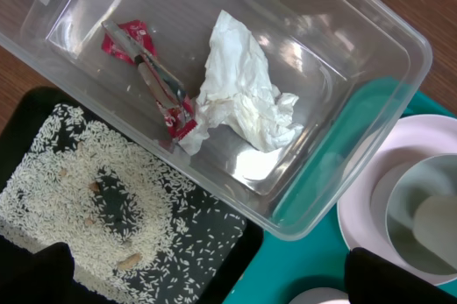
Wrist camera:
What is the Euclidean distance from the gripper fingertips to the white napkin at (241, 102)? Estimated at 19.2 centimeters.
